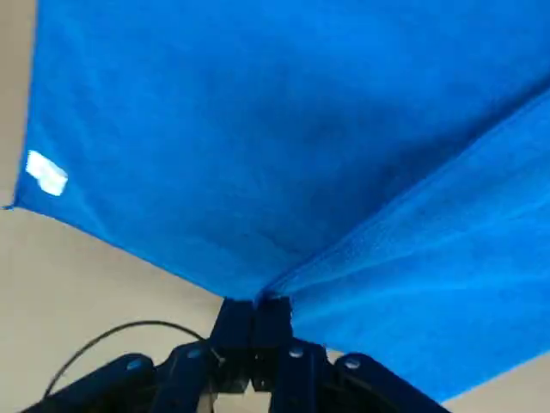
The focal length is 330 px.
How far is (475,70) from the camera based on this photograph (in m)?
0.190

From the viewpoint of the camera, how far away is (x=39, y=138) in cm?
24.9

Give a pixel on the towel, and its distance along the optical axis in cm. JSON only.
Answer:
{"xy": [284, 129], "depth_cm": 22.0}

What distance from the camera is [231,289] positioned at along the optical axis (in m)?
0.296

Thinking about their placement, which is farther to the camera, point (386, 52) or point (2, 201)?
point (2, 201)

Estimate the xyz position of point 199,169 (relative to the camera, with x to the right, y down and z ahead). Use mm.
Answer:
(-57, -30, 242)

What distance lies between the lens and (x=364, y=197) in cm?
23.6

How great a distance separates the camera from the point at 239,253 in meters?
0.275

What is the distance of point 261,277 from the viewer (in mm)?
284

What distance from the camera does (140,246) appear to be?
0.937ft

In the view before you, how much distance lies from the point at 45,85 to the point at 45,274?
0.616ft

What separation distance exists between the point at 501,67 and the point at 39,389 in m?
0.566

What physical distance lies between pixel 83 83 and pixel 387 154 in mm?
210

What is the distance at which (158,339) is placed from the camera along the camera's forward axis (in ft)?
1.124

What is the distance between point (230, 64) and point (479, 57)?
0.145m

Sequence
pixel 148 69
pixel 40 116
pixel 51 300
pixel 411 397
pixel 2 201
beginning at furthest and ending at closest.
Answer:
pixel 51 300 → pixel 2 201 → pixel 40 116 → pixel 148 69 → pixel 411 397

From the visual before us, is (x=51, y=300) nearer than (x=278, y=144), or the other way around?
(x=278, y=144)

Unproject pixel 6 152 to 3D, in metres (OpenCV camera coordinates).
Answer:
(-0.217, -0.046, 0.264)
